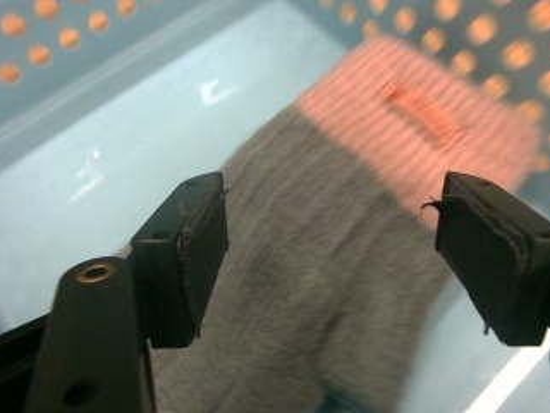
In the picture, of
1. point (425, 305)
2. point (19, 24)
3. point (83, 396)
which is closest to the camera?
point (83, 396)

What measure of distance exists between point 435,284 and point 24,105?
0.681 feet

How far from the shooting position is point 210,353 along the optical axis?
0.479 feet

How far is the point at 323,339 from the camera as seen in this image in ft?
0.47

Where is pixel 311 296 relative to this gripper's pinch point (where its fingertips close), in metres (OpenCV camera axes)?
(0.000, 0.039, 0.037)

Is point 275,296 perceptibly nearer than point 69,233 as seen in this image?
Yes

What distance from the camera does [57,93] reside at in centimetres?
19.6

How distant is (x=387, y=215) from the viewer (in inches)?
5.97

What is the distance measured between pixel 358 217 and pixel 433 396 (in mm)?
74

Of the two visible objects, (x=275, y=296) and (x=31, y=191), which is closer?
(x=275, y=296)

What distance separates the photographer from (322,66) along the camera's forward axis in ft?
0.64

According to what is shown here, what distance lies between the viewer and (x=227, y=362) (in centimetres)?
14.4

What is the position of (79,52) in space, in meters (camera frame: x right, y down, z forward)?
(-0.093, -0.074, 0.188)

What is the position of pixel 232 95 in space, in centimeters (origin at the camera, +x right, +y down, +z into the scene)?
(-2.1, -5.7, 19.6)

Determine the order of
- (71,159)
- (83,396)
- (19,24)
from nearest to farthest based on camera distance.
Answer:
(83,396) < (19,24) < (71,159)

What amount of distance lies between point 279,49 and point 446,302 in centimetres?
15.3

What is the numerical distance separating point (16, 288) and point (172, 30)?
0.15m

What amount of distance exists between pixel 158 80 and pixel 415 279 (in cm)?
16.2

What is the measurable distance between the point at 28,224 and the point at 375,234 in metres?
0.15

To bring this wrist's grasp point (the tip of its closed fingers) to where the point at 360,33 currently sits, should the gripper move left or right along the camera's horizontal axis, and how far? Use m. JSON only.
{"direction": "right", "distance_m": 0.028}

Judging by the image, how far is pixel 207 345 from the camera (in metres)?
0.15

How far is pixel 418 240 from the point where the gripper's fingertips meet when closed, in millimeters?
64

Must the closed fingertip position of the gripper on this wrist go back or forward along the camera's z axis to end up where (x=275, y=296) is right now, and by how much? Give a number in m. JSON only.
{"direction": "forward", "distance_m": 0.040}

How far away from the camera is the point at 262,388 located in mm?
141

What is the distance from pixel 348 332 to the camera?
0.14 meters

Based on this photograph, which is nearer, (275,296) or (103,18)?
(275,296)

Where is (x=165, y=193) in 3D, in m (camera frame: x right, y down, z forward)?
(-0.050, -0.006, 0.178)
